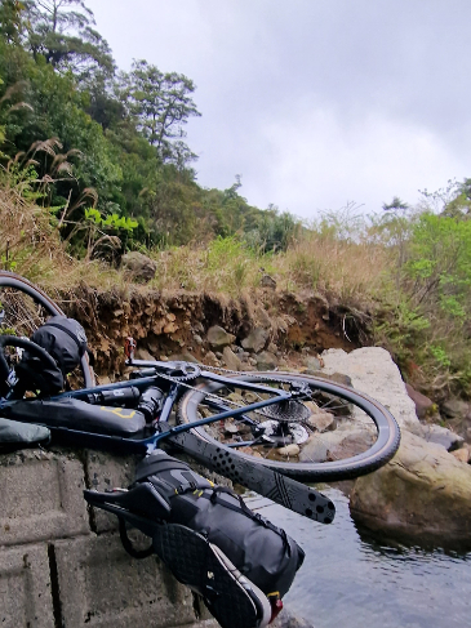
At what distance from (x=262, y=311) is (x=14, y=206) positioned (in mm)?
3554

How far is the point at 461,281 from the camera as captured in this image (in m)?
9.51

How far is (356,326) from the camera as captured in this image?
8293 mm

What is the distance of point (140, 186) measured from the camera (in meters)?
12.3

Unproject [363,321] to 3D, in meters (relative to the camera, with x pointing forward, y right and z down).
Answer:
(8.30, 1.73, 0.18)

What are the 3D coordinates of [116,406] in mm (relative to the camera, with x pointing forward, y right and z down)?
(2124, -461, 364)

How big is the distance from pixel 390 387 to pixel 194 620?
580cm

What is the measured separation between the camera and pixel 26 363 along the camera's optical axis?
2.06 metres

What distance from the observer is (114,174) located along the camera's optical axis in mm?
10126

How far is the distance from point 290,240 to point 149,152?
8.56 m

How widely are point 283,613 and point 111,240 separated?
13.9ft

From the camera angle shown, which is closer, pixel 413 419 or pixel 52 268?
pixel 52 268

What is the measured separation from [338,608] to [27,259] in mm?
3272

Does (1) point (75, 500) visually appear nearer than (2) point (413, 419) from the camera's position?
Yes

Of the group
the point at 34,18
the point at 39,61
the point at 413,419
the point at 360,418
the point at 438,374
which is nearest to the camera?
the point at 360,418

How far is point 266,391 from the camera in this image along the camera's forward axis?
2.75 metres

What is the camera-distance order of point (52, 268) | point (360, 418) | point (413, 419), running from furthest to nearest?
1. point (413, 419)
2. point (52, 268)
3. point (360, 418)

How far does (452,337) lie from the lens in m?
9.21

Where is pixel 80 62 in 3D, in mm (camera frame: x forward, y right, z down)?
(19564, -5123, -7899)

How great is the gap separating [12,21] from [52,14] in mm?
10252

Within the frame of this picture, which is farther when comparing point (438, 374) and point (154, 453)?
point (438, 374)

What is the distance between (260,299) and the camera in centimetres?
742

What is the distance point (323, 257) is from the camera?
8707 millimetres
